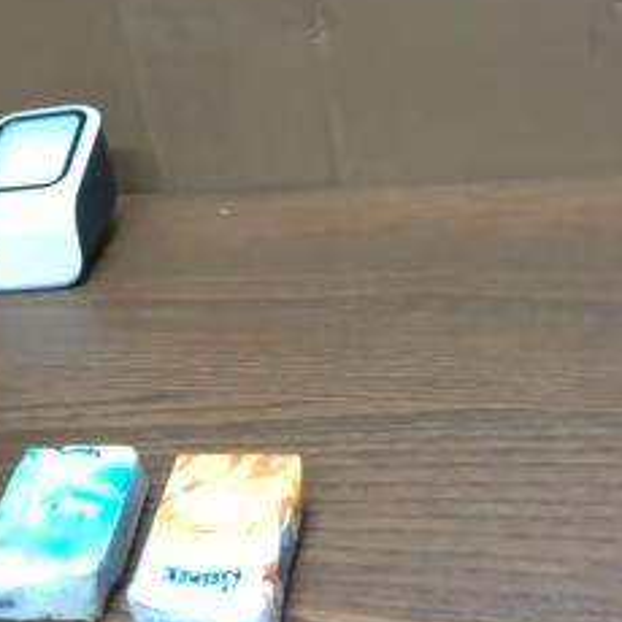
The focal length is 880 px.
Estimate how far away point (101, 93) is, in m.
0.69
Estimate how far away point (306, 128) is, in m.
0.65
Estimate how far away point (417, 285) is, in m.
0.51
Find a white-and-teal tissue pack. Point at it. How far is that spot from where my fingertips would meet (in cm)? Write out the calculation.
Where the fingertips would meet: at (228, 548), depth ≈ 9.5 cm
White-and-teal tissue pack: at (50, 566), depth ≈ 32.3 cm
Forward = object depth − fingertip depth = 32.3 − 9.5 = 22.8 cm
Right of the fingertips ≈ -6.6 cm
Down from the fingertips ≈ 9.1 cm
Total distance = √(forward² + right² + down²) = √(22.8² + (-6.6)² + 9.1²) = 25.4 cm
